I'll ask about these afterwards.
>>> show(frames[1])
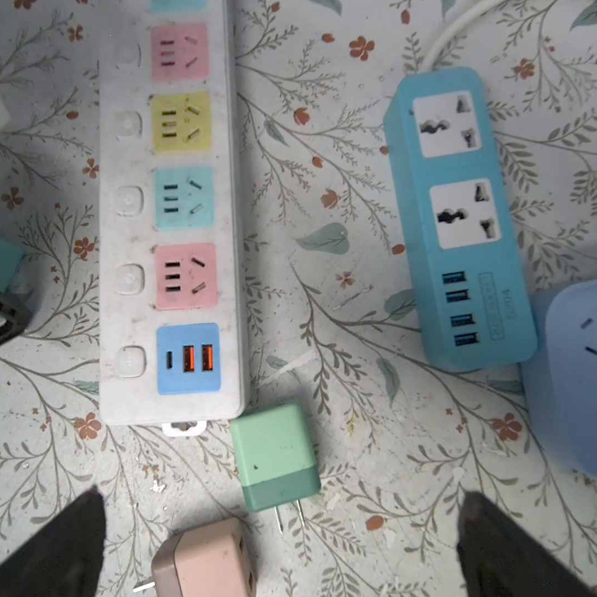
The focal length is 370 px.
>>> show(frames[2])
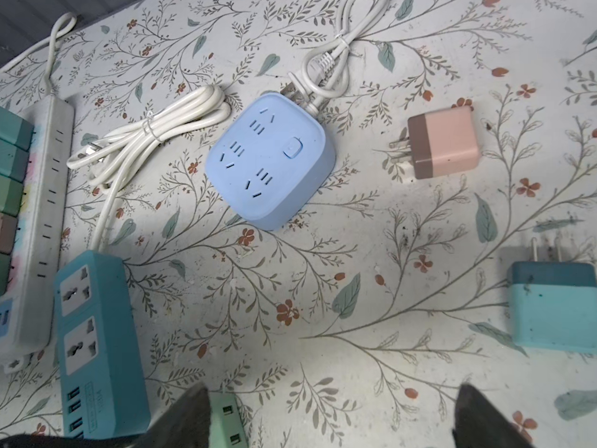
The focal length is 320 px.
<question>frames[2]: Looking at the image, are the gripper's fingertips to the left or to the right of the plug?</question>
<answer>Left.</answer>
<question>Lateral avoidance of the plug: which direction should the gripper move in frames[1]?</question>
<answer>Right.</answer>
